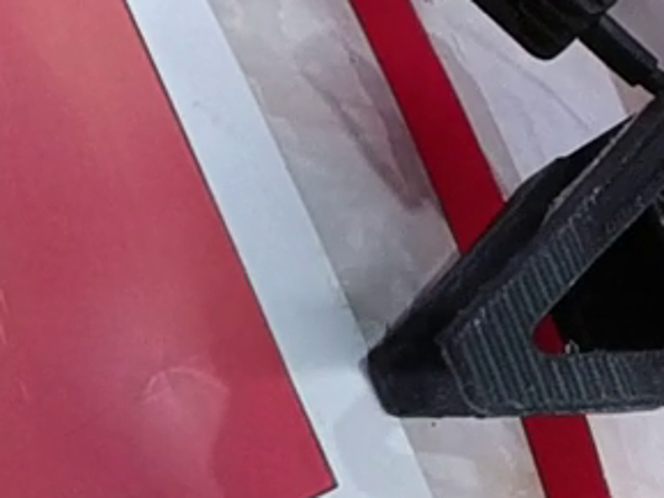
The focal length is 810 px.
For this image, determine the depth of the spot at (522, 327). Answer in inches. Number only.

5.7

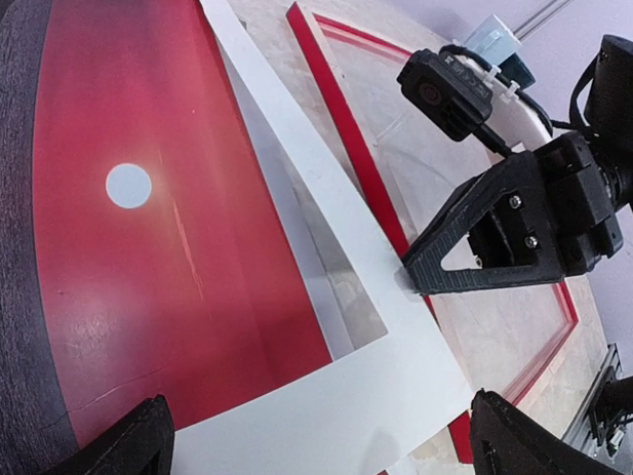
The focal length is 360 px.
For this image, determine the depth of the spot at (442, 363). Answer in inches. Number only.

6.1

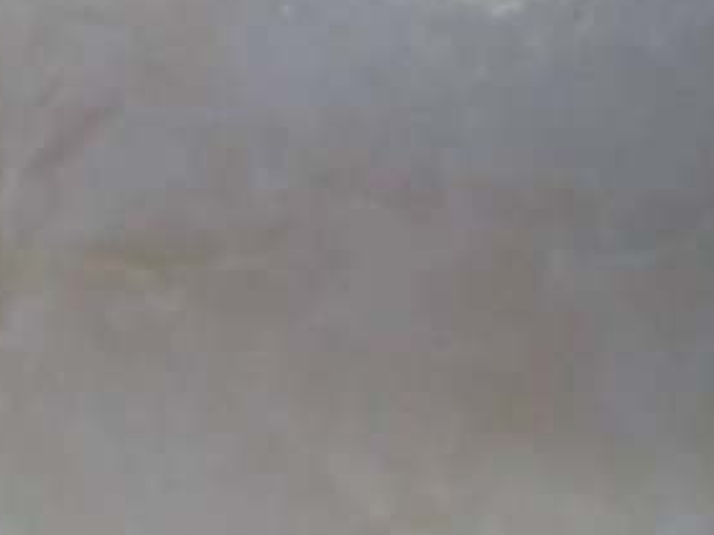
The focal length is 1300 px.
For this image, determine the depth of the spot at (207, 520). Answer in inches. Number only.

7.5

